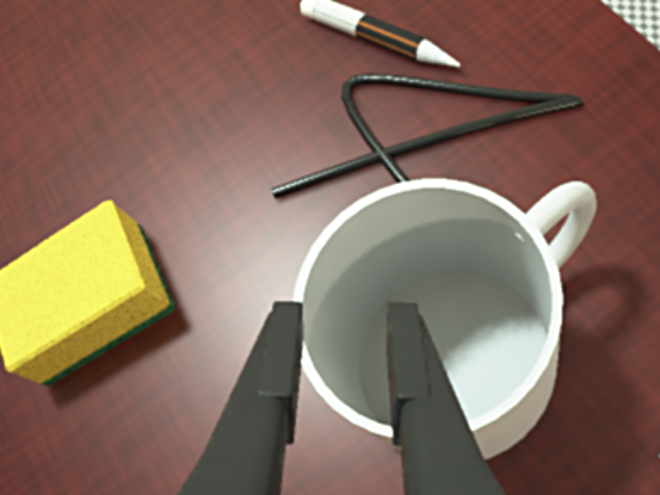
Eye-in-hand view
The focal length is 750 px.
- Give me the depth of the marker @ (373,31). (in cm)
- Around 39.3 centimetres.
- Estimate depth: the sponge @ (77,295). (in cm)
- Around 35.3 centimetres.
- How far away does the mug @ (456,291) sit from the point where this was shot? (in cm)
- Around 33.7 centimetres.
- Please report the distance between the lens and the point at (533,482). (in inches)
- Around 11.8 inches.
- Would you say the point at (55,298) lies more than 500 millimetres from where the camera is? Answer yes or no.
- No.
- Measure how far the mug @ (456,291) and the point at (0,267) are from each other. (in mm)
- Around 268 millimetres.
